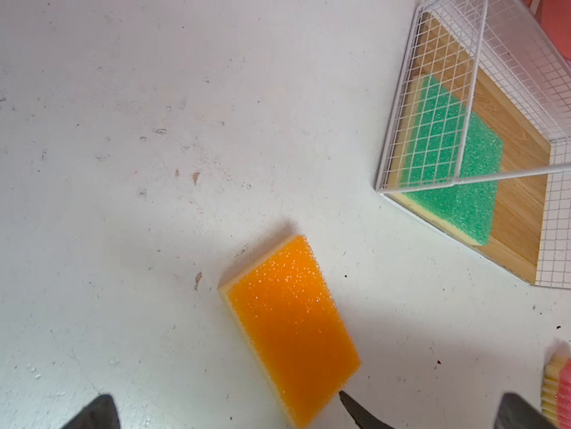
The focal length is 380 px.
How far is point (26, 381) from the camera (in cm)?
19.7
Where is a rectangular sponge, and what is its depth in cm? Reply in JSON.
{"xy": [278, 298], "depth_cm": 26.9}
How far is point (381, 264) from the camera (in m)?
0.35
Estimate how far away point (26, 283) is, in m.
0.20
